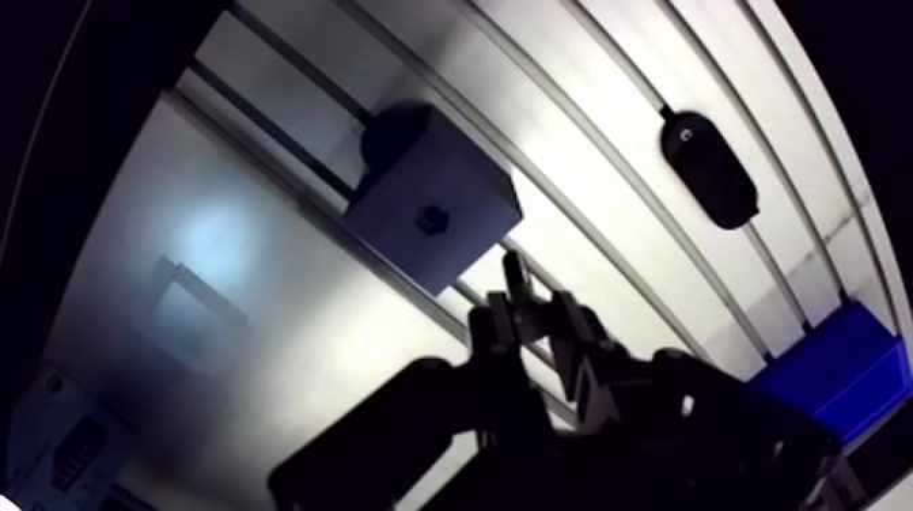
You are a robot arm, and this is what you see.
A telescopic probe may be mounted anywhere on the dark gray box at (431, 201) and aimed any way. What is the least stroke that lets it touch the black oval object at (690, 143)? Around 11 cm.
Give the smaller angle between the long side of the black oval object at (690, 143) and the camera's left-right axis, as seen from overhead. Around 44°.
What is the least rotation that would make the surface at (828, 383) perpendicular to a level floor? Around 1°.
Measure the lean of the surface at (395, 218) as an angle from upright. Around 89°.
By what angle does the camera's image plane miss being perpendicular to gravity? Around 26°.
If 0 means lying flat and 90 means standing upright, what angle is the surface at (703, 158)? Around 12°.
